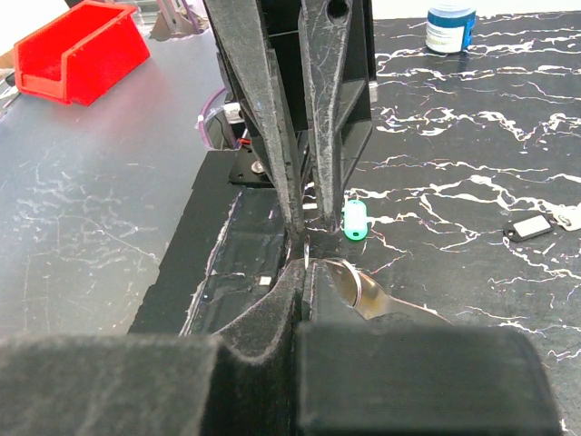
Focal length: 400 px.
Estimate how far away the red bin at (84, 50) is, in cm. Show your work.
Physical size ≈ 19.5 cm
Edge pixels: (24, 92), (133, 22)
Size in the image = √((133 - 24)² + (92 - 22)²) = 130 px
Depth = focal length × physical size / size in the image = 400 × 19.5 / 130 = 60.0 cm
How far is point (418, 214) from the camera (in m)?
0.392
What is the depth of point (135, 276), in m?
0.388
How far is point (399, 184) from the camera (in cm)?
41.8
